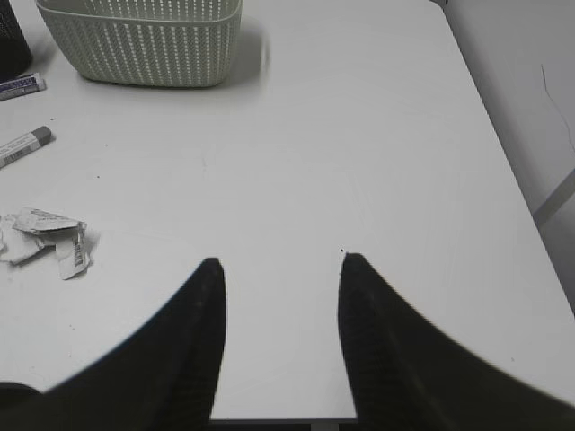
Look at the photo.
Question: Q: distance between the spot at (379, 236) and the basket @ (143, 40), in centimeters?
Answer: About 30.5 cm

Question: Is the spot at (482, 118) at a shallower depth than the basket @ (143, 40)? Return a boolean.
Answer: False

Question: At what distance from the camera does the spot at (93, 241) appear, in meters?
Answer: About 0.383 m

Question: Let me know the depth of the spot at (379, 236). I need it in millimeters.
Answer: About 406 mm

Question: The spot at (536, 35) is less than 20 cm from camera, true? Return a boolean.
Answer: False

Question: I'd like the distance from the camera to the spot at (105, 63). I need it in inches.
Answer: About 18.8 in

